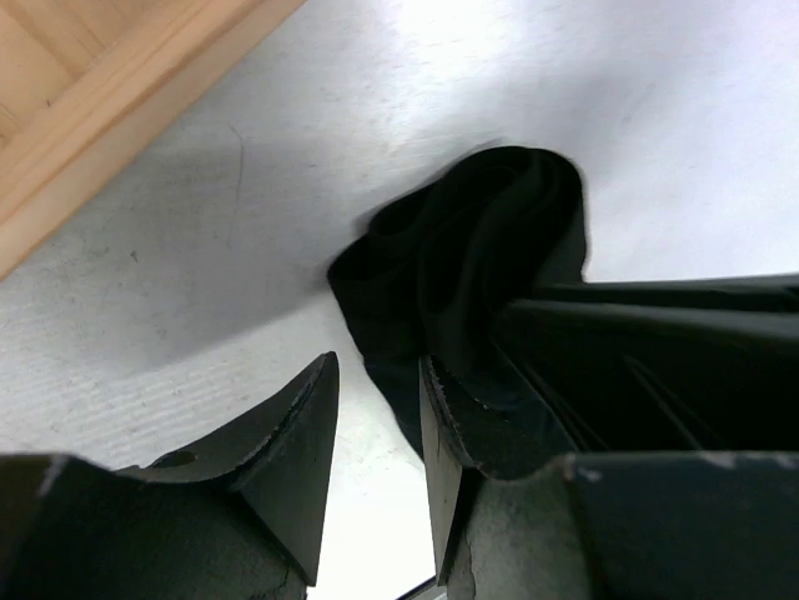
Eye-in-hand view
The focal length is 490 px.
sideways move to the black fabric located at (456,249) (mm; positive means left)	-23
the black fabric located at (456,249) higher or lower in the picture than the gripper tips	higher
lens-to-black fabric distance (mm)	156
